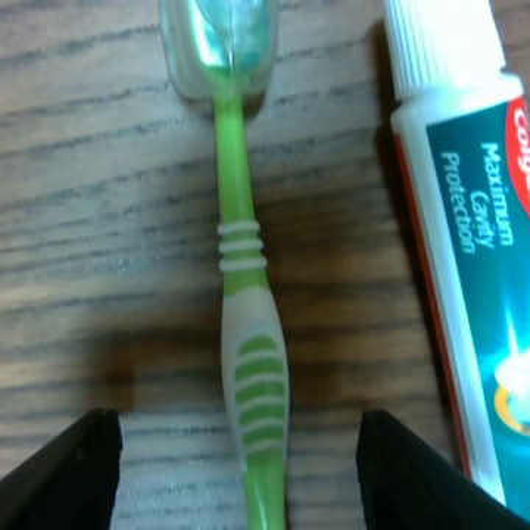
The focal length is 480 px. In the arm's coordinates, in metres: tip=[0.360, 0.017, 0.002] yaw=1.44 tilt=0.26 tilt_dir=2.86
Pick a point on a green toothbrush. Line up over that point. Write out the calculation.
Green toothbrush: at (221, 31)
Going straight down, the gripper lands at: (230, 438)
Error right in the image ≈ -0.003 m
Error up in the image ≈ 0.074 m
Image right, in the arm's axes = (cos(yaw), sin(yaw)) = (cos(1.44), sin(1.44)) = (0.130, 0.991)
Image up, in the arm's axes = (-sin(yaw), cos(yaw)) = (-0.991, 0.130)
Move = error right * image right + error up * image up = -0.003 * (0.130, 0.991) + 0.074 * (-0.991, 0.130) = (-0.074, 0.007) m
Target = tip + move = (0.360, 0.017) + (-0.074, 0.007) = (0.286, 0.024) m
Distance to move = sqrt((-0.074)^2 + 0.007^2) = 0.074 m
Lined up before moving (within 0.02 m)? 0.074 >= 0.02, so no
